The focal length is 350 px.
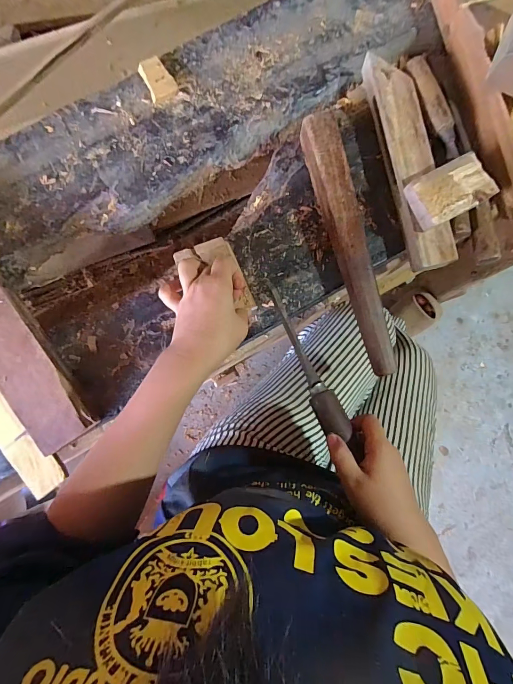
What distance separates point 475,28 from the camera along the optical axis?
0.455m

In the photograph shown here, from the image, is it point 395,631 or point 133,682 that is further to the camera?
point 395,631

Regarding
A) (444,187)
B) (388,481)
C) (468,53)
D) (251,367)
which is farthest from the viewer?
(251,367)

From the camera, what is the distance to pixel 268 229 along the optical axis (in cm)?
47.9

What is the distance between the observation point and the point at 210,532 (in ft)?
0.736

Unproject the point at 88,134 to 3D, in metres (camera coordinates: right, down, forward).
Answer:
(-0.225, -0.277, 0.482)

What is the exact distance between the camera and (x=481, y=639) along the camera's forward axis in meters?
0.209

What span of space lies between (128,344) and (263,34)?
1.509 ft

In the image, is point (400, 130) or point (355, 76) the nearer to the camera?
point (400, 130)

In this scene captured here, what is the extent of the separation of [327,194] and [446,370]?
38.20 inches

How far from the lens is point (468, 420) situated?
1178mm

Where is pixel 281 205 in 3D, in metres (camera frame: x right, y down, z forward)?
(0.033, -0.184, 0.483)

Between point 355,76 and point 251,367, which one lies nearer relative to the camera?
point 355,76

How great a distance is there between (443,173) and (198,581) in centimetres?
48.6

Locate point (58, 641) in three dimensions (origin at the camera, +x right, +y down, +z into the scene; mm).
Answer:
(-102, 154, 176)

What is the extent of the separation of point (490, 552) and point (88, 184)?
151.3cm

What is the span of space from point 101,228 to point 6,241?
121 millimetres

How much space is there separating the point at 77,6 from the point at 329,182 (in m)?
0.952

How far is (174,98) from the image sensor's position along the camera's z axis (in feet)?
1.597

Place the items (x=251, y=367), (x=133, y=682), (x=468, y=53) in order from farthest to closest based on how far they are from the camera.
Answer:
(x=251, y=367) → (x=468, y=53) → (x=133, y=682)

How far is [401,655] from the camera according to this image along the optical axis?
184 mm

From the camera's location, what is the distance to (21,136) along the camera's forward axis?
47.9 cm

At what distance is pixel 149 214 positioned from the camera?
0.503 metres
